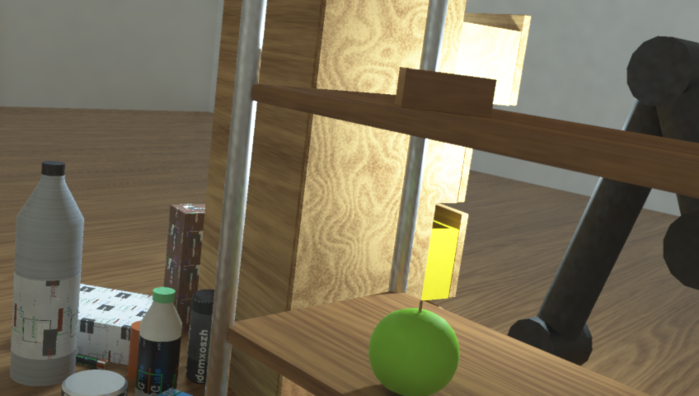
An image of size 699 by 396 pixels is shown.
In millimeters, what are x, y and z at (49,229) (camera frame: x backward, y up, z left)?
(-1007, -43, 405)

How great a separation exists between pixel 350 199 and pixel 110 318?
45.7 centimetres

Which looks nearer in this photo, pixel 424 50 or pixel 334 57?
pixel 424 50

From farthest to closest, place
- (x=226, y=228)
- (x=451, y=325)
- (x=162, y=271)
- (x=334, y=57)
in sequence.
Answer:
1. (x=162, y=271)
2. (x=334, y=57)
3. (x=451, y=325)
4. (x=226, y=228)

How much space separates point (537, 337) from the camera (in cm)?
93.2

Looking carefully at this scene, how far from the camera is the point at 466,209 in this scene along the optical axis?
2.777m

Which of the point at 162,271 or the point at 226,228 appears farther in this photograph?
the point at 162,271

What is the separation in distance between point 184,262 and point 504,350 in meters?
0.685

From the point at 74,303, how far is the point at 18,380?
0.431 ft

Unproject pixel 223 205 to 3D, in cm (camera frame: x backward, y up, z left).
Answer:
(-68.4, -0.6, 11.5)

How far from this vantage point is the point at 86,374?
3.362 feet

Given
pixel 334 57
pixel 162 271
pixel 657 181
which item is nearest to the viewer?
pixel 657 181

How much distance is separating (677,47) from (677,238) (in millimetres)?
211

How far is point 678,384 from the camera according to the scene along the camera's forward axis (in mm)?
1351

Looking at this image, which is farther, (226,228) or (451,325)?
(451,325)

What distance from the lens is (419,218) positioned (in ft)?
3.419

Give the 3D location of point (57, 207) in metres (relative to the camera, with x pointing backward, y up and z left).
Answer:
(-1.017, -0.013, 0.397)

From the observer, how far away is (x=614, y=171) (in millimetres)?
427

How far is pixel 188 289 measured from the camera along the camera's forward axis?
1.282m

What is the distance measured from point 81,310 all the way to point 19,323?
0.487ft

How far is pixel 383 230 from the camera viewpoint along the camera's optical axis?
101.4cm

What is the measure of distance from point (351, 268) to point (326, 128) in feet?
0.645

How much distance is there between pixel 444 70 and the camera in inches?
39.65
